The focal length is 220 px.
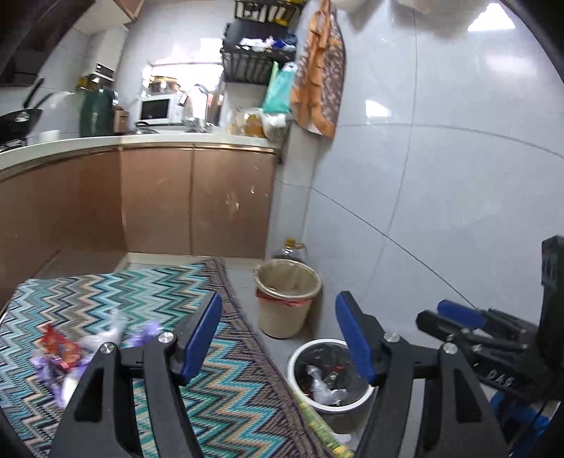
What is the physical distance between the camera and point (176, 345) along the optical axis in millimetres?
69

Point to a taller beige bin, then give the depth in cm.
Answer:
(287, 299), 75.5 cm

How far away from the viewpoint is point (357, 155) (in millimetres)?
653

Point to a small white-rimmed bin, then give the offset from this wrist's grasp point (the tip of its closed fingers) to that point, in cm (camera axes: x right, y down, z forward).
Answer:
[326, 379], offset (15.4, 42.8, 45.3)

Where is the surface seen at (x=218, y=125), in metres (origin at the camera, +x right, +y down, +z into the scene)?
(-0.475, -0.863, 1.475)

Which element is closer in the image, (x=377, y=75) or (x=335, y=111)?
(x=377, y=75)

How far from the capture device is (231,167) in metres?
1.09

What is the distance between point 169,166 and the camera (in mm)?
1015

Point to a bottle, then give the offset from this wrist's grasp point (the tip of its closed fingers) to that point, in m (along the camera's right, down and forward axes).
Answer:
(291, 248), offset (0.058, 0.022, 0.909)

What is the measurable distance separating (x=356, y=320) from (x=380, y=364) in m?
0.03

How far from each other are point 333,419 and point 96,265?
1.16 meters

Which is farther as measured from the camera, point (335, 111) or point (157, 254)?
point (157, 254)

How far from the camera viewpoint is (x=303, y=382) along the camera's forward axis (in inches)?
22.56

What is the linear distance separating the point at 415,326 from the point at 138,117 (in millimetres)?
1996

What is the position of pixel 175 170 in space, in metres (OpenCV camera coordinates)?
(-0.558, -0.358, 1.033)

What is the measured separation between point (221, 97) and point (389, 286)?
1675mm

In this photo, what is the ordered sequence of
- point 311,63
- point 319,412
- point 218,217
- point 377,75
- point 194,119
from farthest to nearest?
point 194,119 > point 218,217 > point 311,63 > point 377,75 > point 319,412

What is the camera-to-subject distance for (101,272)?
80.7cm

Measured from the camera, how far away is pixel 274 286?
3.299ft

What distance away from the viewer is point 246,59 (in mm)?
902
